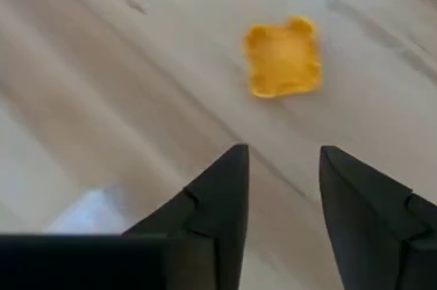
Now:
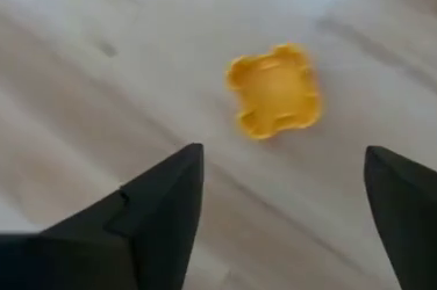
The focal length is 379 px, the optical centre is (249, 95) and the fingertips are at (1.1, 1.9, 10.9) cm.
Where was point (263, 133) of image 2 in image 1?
[267, 93]
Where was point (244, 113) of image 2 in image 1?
[253, 74]
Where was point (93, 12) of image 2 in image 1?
out of view
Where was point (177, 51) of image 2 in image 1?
[199, 15]
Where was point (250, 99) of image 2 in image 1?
[260, 62]
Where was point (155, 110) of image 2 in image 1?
[172, 65]
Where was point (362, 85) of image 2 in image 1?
[360, 61]
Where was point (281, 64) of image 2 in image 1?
[292, 35]
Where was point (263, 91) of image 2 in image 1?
[273, 56]
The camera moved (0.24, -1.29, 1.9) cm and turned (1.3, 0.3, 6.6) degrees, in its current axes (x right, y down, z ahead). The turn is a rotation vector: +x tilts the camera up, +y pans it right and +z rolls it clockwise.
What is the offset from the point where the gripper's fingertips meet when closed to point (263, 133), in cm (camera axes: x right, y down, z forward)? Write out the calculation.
Match in image 1: (267, 93)
Lens distortion: small
Corrected for the turn = (267, 93) rotated by (-1.3, -0.3, -6.6) degrees = (265, 100)
Parallax in y = 100 - 133 = -33 px
Pixels from centre = 100 - 95 = 5 px
Depth = (focal length * move down - pixels from centre * move ahead) / parallax = (379 * (-1.29) - 5 * 1.9) / (-33) = (-488.91 - 9.5) / (-33) = -498.41 / (-33) = 15.1 cm
Right of the camera = (x - centre x) * depth / focal length = (263 - 249) * 15.1 / 379 = 0.6 cm
Down from the camera = (y - centre y) * depth / focal length = (133 - 95) * 15.1 / 379 = 1.5 cm
Offset = (right, down, depth) - fingertips = (0.6, 1.5, 15.1) - (1.1, 1.9, 10.9) = (-0.5, -0.4, 4.2) cm
Between the fingers? no
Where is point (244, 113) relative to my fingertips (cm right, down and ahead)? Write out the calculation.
Match in image 1: (253, 74)
Lens distortion: small
Corrected for the turn = (253, 74) rotated by (-1.3, -0.3, -6.6) degrees = (249, 82)
Parallax in y = 82 - 113 = -31 px
Pixels from centre = 82 - 95 = -13 px
Depth = (focal length * move down - pixels from centre * move ahead) / parallax = (379 * (-1.29) - (-13) * 1.9) / (-31) = (-488.91 - (-24.7)) / (-31) = -464.21 / (-31) = 15.0 cm
Right of the camera = (x - centre x) * depth / focal length = (244 - 249) * 15.0 / 379 = -0.2 cm
Down from the camera = (y - centre y) * depth / focal length = (113 - 95) * 15.0 / 379 = 0.7 cm
Offset = (right, down, depth) - fingertips = (-0.2, 0.7, 15.0) - (1.1, 1.9, 10.9) = (-1.3, -1.2, 4.1) cm
Between the fingers? no
